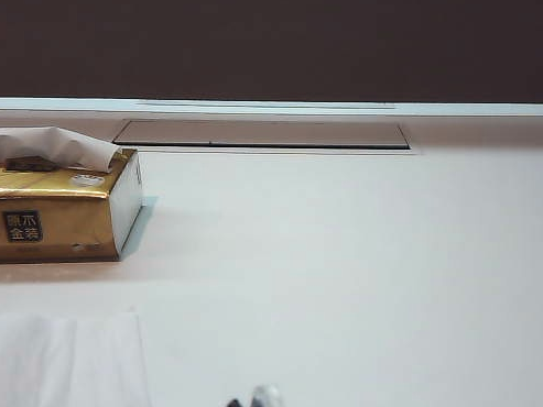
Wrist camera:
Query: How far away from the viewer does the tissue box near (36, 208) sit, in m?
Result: The tissue box near (36, 208) sits 0.387 m from the camera.
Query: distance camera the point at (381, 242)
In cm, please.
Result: Along the camera's viewing axis, the point at (381, 242) is 43.4 cm out.
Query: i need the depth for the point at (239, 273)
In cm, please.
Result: Along the camera's viewing axis, the point at (239, 273) is 39.5 cm out.
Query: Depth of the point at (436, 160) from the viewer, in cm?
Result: From the lens, the point at (436, 160) is about 59.9 cm away.
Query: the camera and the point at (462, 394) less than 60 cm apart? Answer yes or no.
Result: yes
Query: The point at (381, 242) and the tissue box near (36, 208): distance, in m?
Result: Going straight from the point at (381, 242) to the tissue box near (36, 208) covers 0.278 m.
